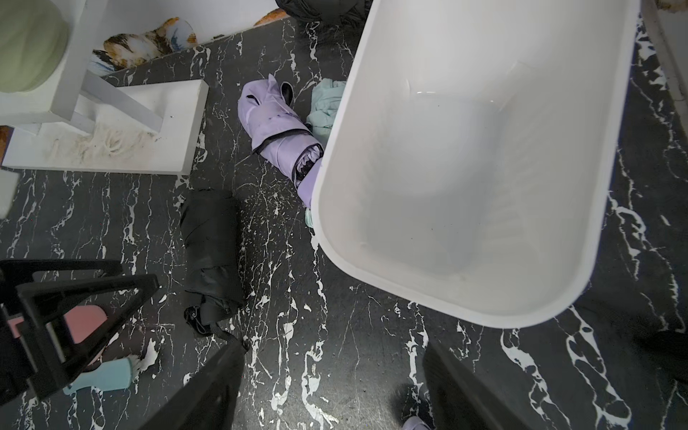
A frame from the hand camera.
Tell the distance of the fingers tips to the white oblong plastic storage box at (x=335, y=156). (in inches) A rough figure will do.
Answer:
5 inches
